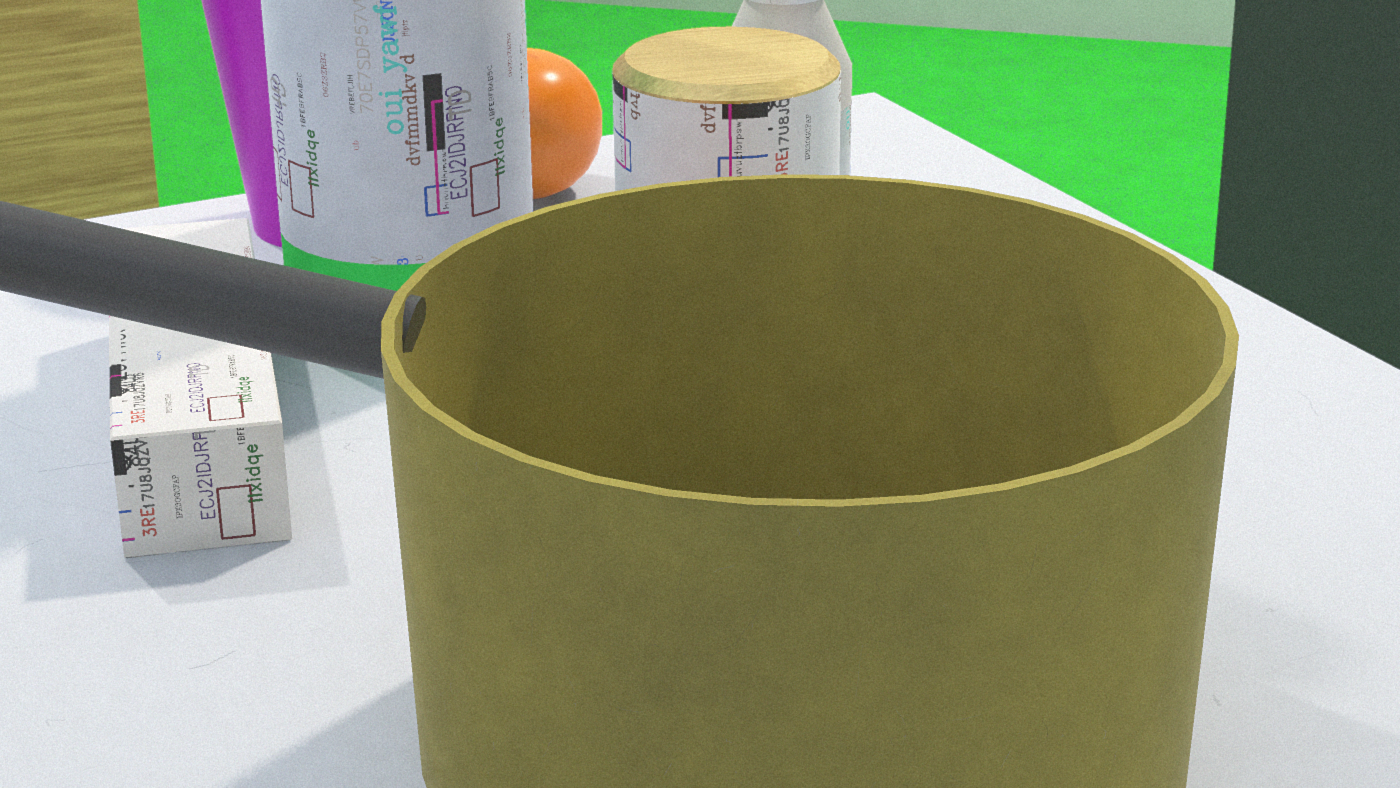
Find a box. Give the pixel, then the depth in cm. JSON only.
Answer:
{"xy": [195, 428], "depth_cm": 69.8}

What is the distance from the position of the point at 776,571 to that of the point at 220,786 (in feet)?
0.603

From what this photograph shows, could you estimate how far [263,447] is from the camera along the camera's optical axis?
27.71 inches

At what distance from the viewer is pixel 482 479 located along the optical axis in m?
0.514

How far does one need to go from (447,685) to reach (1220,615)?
23.4 cm

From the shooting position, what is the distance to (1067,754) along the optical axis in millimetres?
528

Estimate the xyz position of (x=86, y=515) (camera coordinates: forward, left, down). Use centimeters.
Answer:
(73.5, 18.5, 3.7)

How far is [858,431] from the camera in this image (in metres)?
0.689

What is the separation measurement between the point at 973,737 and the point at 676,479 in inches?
7.67

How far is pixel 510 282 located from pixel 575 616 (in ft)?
0.486

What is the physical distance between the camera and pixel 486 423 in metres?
0.640

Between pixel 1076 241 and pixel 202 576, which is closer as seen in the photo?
pixel 1076 241

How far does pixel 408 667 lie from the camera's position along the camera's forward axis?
0.652 m

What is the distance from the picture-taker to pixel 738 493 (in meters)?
0.697

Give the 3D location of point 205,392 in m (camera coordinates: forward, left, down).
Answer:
(0.721, 0.146, 0.000)

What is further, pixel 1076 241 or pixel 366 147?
pixel 366 147

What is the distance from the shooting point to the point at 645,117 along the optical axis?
0.768 m
